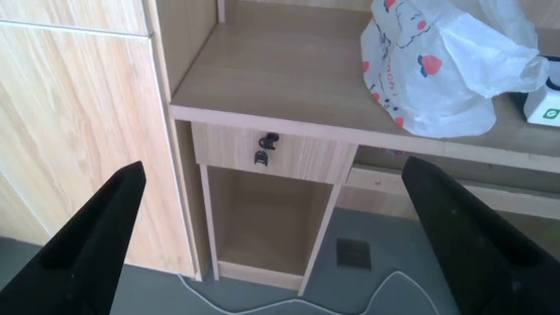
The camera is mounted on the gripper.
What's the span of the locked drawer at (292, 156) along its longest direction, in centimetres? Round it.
27 cm
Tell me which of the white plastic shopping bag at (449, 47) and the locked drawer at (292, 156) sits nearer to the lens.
the white plastic shopping bag
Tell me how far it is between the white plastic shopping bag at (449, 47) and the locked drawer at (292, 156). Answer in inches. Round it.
11 in
